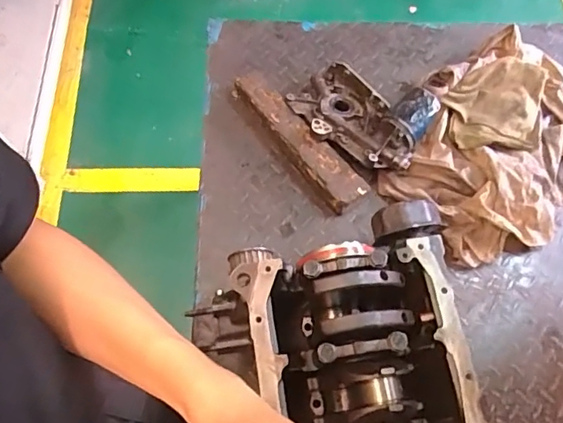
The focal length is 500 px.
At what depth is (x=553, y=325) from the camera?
2.679ft

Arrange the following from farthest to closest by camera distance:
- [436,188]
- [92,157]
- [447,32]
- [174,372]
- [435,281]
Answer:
[92,157], [447,32], [436,188], [435,281], [174,372]

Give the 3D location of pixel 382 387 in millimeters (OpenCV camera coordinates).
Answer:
(103, 180, 508)

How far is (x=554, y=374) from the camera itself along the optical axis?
0.78m

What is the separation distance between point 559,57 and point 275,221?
724 millimetres

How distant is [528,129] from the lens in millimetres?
895

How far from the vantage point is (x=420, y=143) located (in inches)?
35.91

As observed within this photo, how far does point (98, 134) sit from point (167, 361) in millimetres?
1677

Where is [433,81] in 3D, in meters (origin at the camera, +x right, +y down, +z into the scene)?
(0.291, -0.247, 0.947)

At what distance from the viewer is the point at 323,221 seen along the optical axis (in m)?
0.90

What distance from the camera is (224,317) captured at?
668mm

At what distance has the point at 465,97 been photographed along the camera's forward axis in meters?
0.92

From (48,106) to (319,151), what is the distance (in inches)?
53.81

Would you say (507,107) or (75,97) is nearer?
(507,107)

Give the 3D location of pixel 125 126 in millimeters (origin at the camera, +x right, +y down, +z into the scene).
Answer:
(-563, -307, 1819)

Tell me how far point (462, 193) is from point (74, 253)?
2.218 ft

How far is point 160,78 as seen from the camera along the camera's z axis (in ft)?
5.92

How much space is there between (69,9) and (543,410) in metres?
2.07

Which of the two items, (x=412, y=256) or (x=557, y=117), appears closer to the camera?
(x=412, y=256)

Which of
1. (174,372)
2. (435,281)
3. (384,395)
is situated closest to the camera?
(174,372)

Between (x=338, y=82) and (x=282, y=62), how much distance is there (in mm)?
145

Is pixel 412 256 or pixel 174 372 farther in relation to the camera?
pixel 412 256

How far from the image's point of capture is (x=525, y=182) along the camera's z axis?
0.84m
